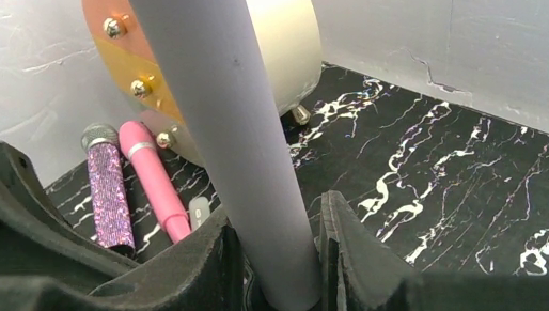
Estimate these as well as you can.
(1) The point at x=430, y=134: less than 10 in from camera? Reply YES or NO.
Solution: NO.
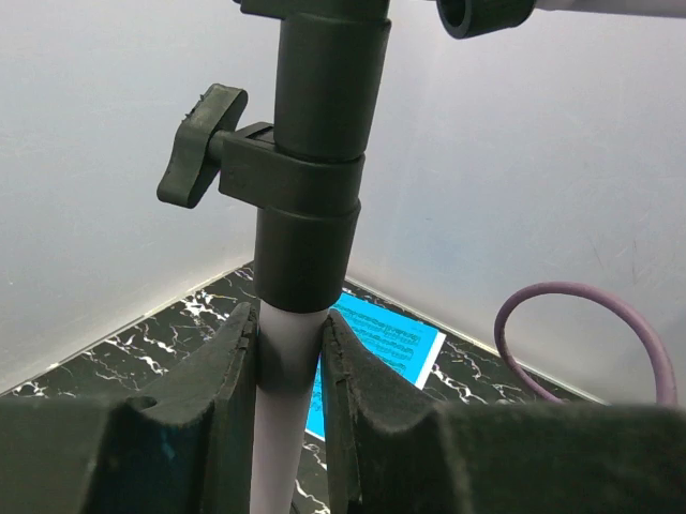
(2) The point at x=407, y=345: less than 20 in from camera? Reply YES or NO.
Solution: NO.
